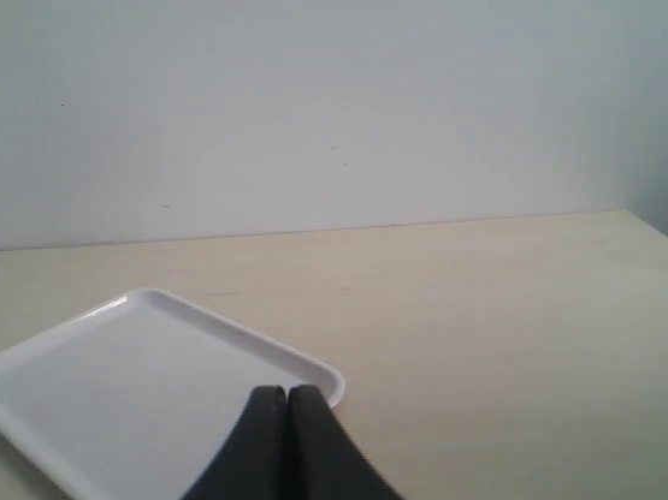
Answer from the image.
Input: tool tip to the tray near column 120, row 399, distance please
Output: My estimate: 359mm.
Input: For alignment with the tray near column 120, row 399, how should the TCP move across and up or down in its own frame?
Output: Shift 120mm left and 179mm down.
